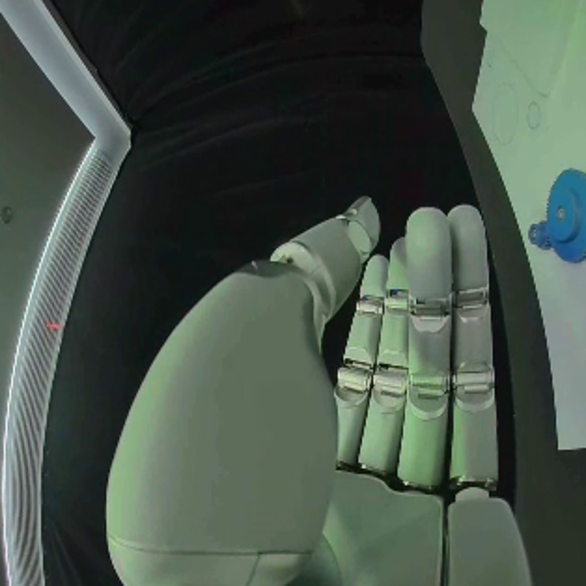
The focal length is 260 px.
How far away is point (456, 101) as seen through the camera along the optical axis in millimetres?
345

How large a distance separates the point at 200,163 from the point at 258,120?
30.0 cm

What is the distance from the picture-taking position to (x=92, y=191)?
1.263 m

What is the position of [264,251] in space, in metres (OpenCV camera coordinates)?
(-0.092, -0.108, 0.802)

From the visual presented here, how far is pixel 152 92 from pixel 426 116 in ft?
5.284

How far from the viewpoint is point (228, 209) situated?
91.9 centimetres

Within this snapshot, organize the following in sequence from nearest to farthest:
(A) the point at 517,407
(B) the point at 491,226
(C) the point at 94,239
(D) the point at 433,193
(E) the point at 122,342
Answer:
(A) the point at 517,407 → (B) the point at 491,226 → (D) the point at 433,193 → (E) the point at 122,342 → (C) the point at 94,239

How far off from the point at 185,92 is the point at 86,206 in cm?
81.1

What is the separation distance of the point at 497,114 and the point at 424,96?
786 mm

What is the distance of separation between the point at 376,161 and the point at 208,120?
879 mm

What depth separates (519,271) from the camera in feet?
0.728

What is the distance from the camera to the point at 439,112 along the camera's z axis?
775 mm

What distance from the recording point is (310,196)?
32.36 inches

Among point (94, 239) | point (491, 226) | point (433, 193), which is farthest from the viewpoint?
point (94, 239)

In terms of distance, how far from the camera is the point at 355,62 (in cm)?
98.0

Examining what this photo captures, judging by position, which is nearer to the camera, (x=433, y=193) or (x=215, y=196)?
(x=433, y=193)

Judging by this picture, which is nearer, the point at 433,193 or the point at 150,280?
the point at 433,193

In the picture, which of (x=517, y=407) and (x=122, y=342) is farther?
(x=122, y=342)

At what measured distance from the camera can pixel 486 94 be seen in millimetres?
243

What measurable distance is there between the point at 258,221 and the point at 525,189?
2.507ft

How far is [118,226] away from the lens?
45.57 inches

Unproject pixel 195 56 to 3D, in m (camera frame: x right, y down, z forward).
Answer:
(-0.569, -1.094, 1.183)

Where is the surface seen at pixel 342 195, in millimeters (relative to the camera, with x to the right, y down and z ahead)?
(156, -254, 787)
